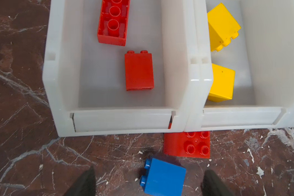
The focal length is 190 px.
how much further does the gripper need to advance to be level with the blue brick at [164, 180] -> 2.5 inches
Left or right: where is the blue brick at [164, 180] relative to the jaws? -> right
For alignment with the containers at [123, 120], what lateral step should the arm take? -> left: 0.9 inches
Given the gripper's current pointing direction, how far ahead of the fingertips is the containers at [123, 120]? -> 3.0 inches
